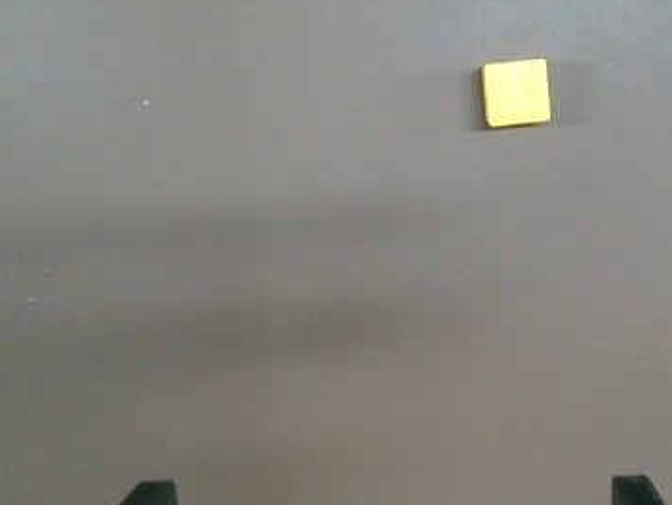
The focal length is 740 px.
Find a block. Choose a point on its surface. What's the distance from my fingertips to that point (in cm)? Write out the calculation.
Where the fingertips would meet: pixel (396, 490), depth ≈ 16.4 cm
Block: pixel (513, 86), depth ≈ 60.0 cm
Forward = object depth - fingertip depth = 60.0 - 16.4 = 43.6 cm
Right of the fingertips ≈ 6.6 cm
Down from the fingertips ≈ -17.0 cm
Total distance = √(forward² + right² + down²) = √(43.6² + 6.6² + (-17.0)²) = 47.3 cm
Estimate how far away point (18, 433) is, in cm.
70.9
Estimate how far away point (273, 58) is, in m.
0.640
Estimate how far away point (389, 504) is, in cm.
71.4
